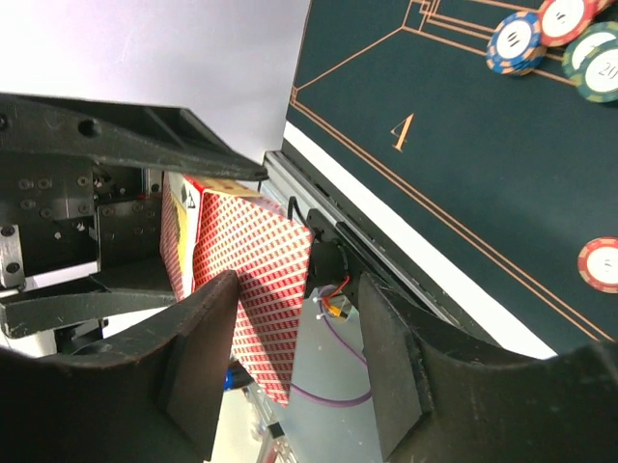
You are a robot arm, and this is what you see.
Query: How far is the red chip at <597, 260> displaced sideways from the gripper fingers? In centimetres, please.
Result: Right 21.9cm.
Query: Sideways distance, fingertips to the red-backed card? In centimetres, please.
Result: Left 3.6cm.
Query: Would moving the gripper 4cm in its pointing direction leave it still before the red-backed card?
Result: No.
